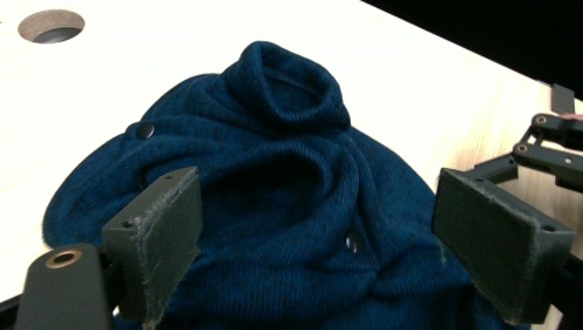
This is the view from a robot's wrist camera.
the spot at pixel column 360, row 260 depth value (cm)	13.8
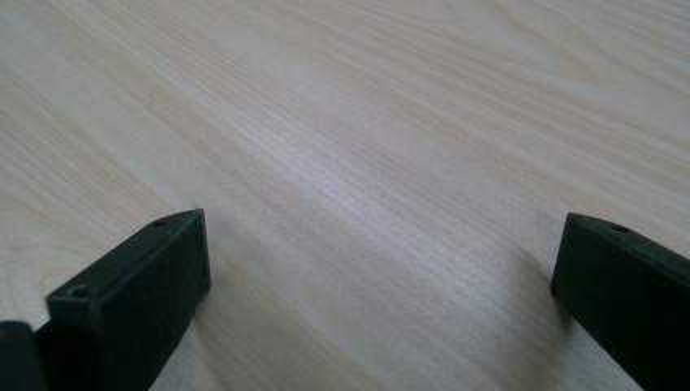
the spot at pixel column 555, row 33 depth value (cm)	14.4
